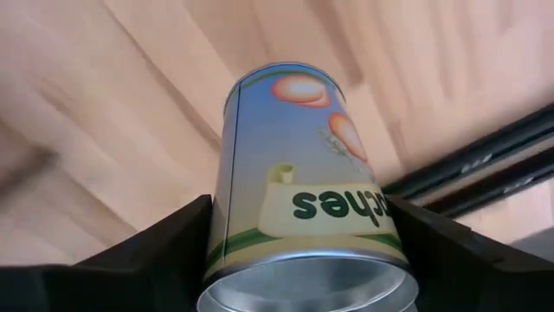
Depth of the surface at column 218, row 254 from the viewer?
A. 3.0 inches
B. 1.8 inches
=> A
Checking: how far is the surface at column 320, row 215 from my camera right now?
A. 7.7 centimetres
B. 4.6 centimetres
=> A
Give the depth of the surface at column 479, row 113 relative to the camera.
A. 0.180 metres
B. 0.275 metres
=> B
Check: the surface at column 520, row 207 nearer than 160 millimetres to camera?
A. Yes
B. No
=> B
